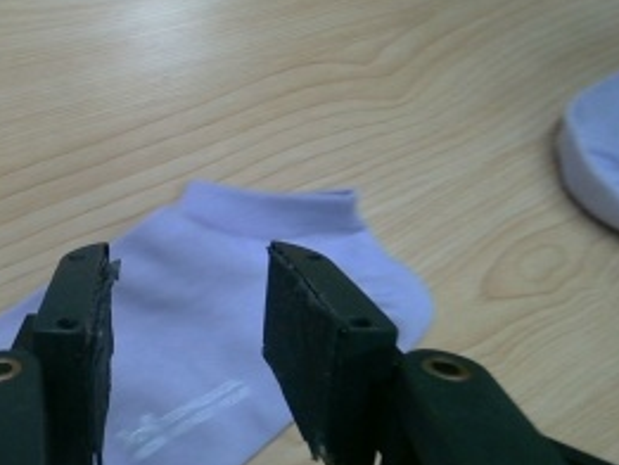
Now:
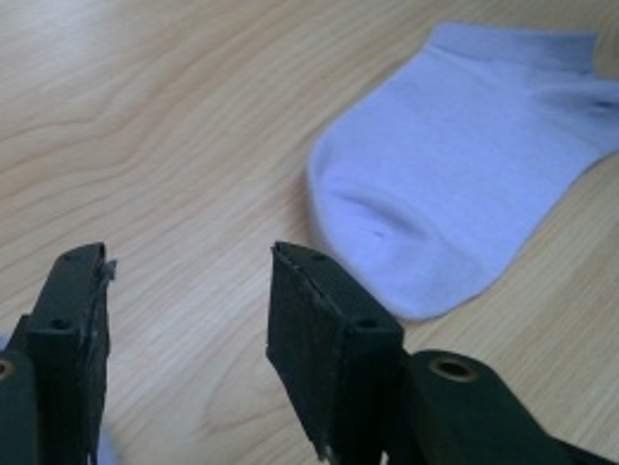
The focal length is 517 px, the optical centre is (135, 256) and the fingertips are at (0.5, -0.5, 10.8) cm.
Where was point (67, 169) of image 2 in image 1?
[351, 96]
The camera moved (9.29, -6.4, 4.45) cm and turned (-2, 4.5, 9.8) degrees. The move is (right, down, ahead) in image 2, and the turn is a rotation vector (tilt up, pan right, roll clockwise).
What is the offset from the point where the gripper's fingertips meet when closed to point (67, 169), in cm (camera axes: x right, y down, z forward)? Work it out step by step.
Same point in image 1: (351, 96)
Lens distortion: small
Corrected for the turn = (351, 96) rotated by (2, -4.5, -9.8) degrees = (276, 50)
Parallax in x = 276 − 67 = 209 px
Pixels from centre = 276 − 135 = 141 px
Depth = (focal length × move right − pixels from centre × move ahead) ÷ parallax = (517 × 9.29 − 141 × 4.45) ÷ 209 = (4802.93 − 627.45) ÷ 209 = 4175.48 ÷ 209 = 20.0 cm
Right of the camera = (x − centre x) × depth ÷ focal length = (67 − 135) × 20.0 ÷ 517 = -2.6 cm
Down from the camera = (y − centre y) × depth ÷ focal length = (169 − 256) × 20.0 ÷ 517 = -3.4 cm
Offset = (right, down, depth) − fingertips = (-2.6, -3.4, 20.0) − (0.5, -0.5, 10.8) = (-3.1, -2.9, 9.2) cm
Between the fingers? no
